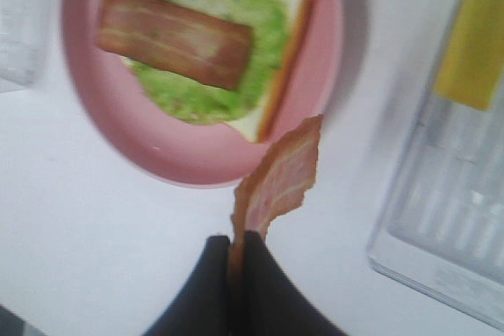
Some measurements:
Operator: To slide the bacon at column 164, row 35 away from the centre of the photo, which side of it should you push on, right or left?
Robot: right
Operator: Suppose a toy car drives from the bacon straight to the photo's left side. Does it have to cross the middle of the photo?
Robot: no
